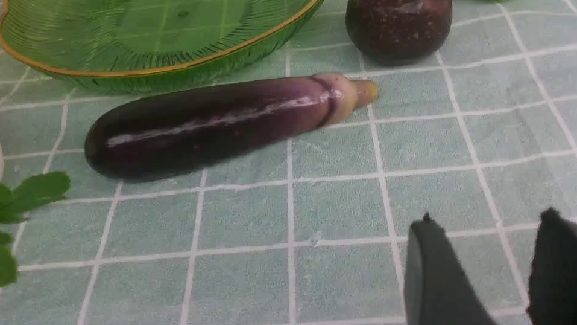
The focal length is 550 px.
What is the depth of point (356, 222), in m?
0.27
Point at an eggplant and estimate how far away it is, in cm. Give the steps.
Location: (168, 135)
Edges: (85, 153), (378, 91)
Size in pixels = sqrt((378 - 85)^2 + (153 - 91)^2) = 299 px
Physical size ≈ 16.8 cm
Depth = focal length * physical size / size in pixels = 550 * 16.8 / 299 = 30.9 cm
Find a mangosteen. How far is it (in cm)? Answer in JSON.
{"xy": [398, 6], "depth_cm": 31.5}
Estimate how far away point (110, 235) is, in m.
0.28
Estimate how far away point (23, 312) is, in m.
0.26
